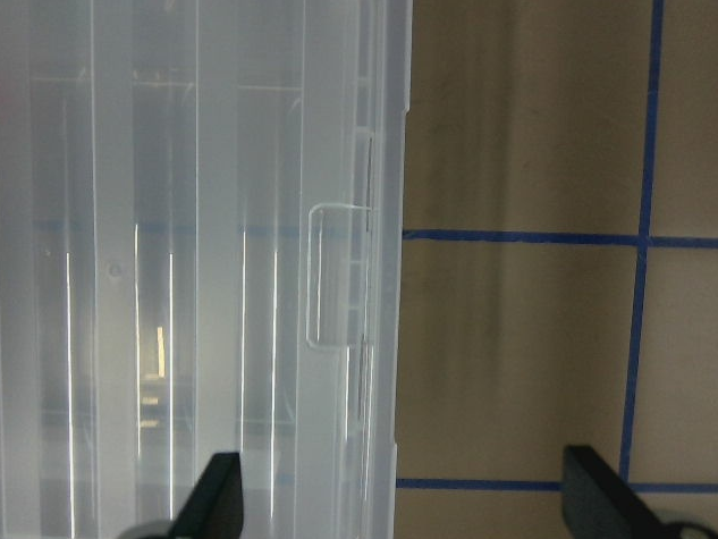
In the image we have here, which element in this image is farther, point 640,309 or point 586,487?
point 640,309

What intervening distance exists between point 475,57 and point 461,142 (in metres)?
0.076

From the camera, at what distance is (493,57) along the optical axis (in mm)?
474

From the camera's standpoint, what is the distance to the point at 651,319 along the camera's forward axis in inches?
19.62

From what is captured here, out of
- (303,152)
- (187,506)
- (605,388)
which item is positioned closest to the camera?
(187,506)

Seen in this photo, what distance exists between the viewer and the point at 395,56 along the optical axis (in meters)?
0.295

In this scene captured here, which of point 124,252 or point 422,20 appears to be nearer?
point 124,252

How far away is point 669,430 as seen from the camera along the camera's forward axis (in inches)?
20.04

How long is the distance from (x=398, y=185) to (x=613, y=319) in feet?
1.013

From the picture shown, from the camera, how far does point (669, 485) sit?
20.25 inches

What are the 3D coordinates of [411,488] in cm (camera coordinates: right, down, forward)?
(5.1, 21.3, 51.3)

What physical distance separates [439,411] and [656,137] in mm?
323

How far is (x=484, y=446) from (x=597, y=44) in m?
0.386

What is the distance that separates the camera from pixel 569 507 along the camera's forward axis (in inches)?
5.56

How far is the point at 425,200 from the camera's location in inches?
19.11

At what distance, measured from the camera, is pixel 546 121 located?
0.480m

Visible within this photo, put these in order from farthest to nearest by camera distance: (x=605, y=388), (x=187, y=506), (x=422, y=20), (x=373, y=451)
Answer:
(x=605, y=388) > (x=422, y=20) > (x=373, y=451) > (x=187, y=506)

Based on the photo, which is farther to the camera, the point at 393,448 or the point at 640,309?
the point at 640,309

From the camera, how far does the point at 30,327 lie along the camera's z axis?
39.4 centimetres

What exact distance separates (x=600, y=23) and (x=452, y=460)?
1.399 ft

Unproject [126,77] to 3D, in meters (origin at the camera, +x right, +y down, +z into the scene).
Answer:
(-0.171, -0.141, 0.389)

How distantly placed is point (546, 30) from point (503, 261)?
0.211 m

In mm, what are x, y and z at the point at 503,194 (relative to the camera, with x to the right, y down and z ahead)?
(133, -69, 486)
